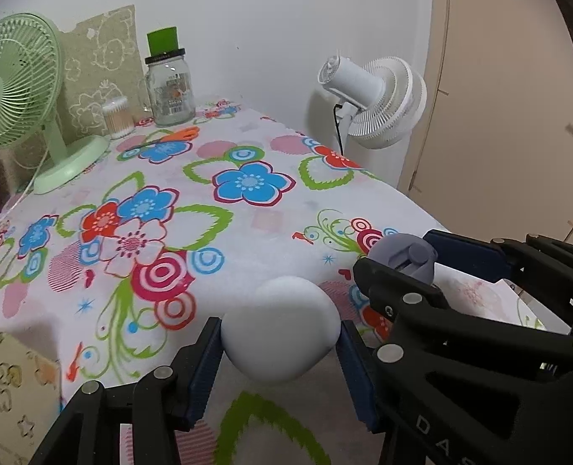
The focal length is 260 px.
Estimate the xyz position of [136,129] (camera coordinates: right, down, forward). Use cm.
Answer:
(-29.6, -21.5, 42.4)

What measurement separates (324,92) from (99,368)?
84.2 centimetres

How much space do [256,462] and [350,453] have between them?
4.9cm

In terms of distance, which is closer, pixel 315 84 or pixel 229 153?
pixel 229 153

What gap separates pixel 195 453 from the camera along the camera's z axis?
0.299ft

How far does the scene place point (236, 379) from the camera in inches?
4.92

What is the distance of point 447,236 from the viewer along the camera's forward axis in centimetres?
12.2

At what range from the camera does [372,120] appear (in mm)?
596

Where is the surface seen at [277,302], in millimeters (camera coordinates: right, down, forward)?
(-4, 30, 110)

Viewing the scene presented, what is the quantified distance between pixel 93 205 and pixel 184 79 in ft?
0.893

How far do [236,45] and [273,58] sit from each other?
111 mm

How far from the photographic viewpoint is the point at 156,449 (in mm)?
36

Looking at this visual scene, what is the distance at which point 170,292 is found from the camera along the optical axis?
16.5cm

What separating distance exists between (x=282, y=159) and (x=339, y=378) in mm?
241

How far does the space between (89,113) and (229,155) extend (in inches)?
15.49

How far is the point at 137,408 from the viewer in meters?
0.048

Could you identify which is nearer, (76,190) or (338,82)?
(76,190)

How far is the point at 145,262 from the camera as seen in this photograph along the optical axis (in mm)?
185

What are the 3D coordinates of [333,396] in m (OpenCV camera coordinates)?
(0.027, 0.089, 0.118)

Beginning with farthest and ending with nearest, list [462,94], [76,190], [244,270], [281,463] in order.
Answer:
[462,94] → [76,190] → [244,270] → [281,463]

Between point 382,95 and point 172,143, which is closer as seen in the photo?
point 172,143

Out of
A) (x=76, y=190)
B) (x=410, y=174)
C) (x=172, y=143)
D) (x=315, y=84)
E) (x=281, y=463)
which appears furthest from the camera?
(x=410, y=174)

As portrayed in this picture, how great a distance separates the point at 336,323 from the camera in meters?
0.107
